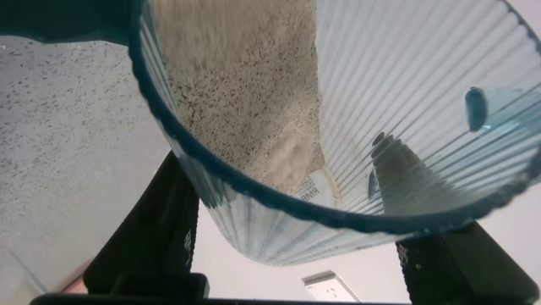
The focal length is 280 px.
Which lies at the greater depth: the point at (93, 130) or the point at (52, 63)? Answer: the point at (93, 130)
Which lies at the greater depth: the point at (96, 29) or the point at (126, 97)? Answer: the point at (126, 97)
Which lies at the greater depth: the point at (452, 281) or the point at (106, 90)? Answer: the point at (106, 90)
